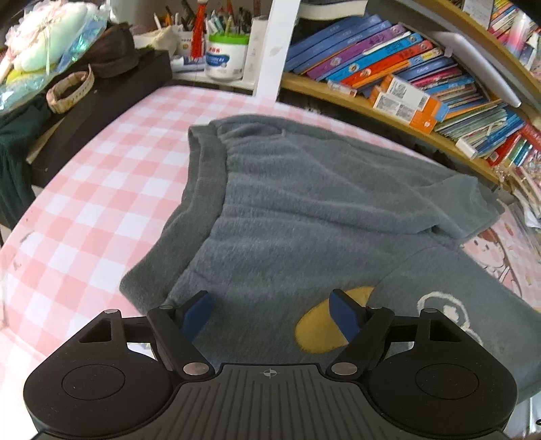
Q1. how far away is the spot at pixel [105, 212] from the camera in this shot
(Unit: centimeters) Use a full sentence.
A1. The z-distance from the camera to the spot at pixel [105, 212] is 20.1 cm.

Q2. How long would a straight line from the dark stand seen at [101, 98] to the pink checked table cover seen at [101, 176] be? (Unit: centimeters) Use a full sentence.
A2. Taking depth into account, the dark stand seen at [101, 98] and the pink checked table cover seen at [101, 176] are 15.6 cm apart.

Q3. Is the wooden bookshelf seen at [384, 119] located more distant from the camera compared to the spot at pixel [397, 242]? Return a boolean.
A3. True

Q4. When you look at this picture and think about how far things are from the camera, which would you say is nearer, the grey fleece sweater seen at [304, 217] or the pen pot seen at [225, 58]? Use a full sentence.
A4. Comparing the grey fleece sweater seen at [304, 217] and the pen pot seen at [225, 58], the smaller distance from the camera belongs to the grey fleece sweater.

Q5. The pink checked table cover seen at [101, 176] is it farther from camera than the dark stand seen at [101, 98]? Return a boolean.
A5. False

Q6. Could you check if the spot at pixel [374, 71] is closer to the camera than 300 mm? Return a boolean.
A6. False

